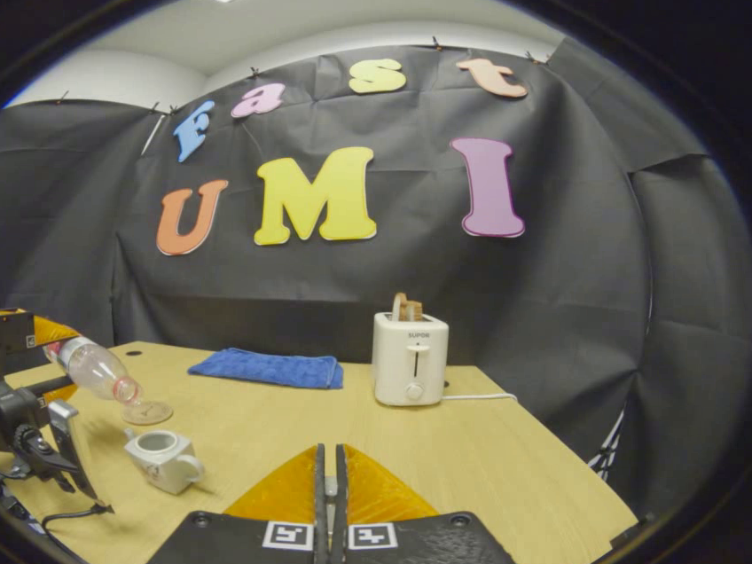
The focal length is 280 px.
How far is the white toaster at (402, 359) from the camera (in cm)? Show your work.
Actual span ≈ 12.9 cm
Edges: (371, 357), (445, 362)
Apparent span = √((445 − 371)² + (362 − 357)²) = 74 px
Depth = focal length × actual span ÷ apparent span = 280 × 12.9 ÷ 74 = 48.8 cm
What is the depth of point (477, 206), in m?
0.532
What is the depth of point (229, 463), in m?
0.285
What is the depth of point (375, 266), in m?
0.668
